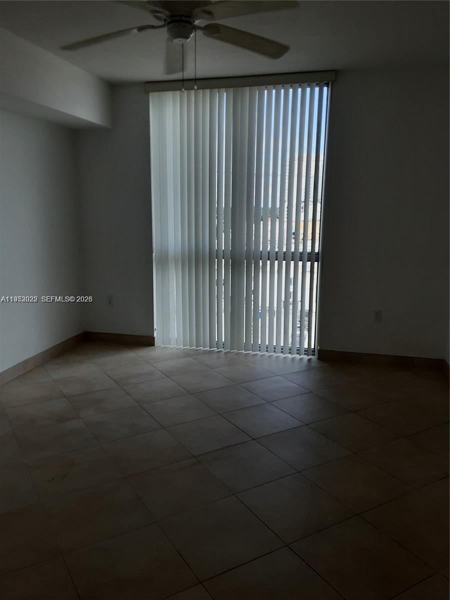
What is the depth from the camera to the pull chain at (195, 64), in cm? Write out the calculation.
Edges: (195, 30), (195, 90)
Real size across the line of sight ~ 31.9 cm
Size in the image = 90 - 30 = 60 px
Focal length ~ 470 px
Distance from the camera = focal length * real size / size in the image = 470 * 31.9 / 60 = 249.9 cm
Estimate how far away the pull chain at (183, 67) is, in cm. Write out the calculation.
Edges: (183, 43), (182, 91)
Real size across the line of sight ~ 25.9 cm
Size in the image = sqrt((183 - 182)**2 + (91 - 43)**2) = 48 px
Distance from the camera = focal length * real size / size in the image = 470 * 25.9 / 48 = 253.6 cm
